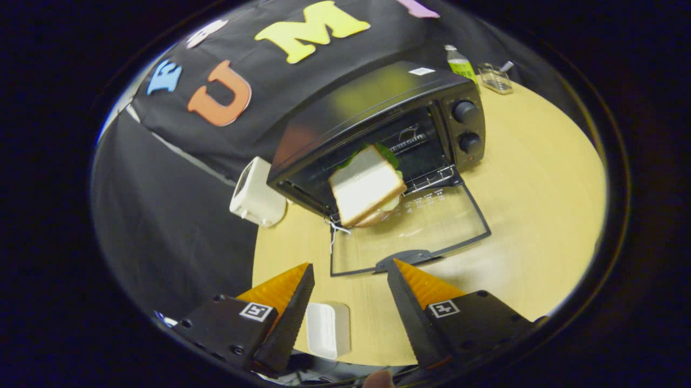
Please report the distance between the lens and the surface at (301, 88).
~49.5 centimeters
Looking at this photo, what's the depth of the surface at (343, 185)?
~27.7 centimeters
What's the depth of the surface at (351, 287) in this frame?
~28.4 centimeters
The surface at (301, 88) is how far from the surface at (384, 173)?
~54.0 centimeters
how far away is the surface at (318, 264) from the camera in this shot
~35.5 centimeters
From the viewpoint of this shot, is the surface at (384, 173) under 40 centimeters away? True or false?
true
